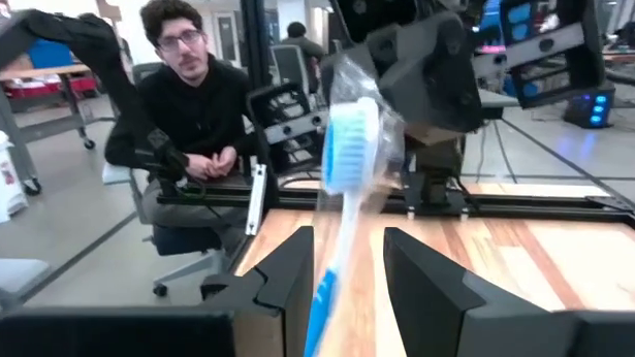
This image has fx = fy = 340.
Question: is the toothbrush at (348, 141) closer than 2.6 in to the camera
(Y/N)
Answer: N

Question: I want to know how far the person at (184, 99) is from the camera. Answer in inches. Just the number.
Answer: 53.3

Question: Does the spot at pixel (409, 312) appear deeper in the image than the spot at pixel (596, 144)? (Y/N)
Answer: N

Question: Which is farther away in this picture, the spot at pixel (233, 297) or the spot at pixel (88, 235)?
Answer: spot at pixel (88, 235)

Question: Estimate the true distance between the toothbrush at (348, 141) and the spot at pixel (88, 235). Answer in inches. Just the number.
Answer: 111.8

